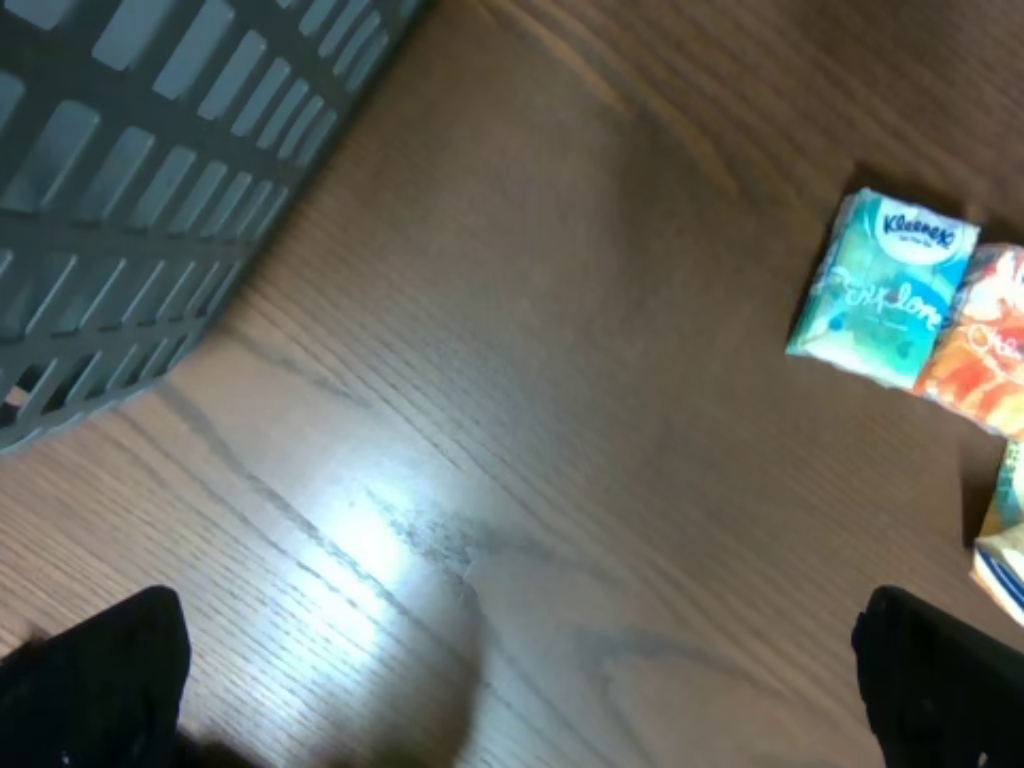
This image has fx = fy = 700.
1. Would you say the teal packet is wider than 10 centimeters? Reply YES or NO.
NO.
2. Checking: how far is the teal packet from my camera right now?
28.8 centimeters.
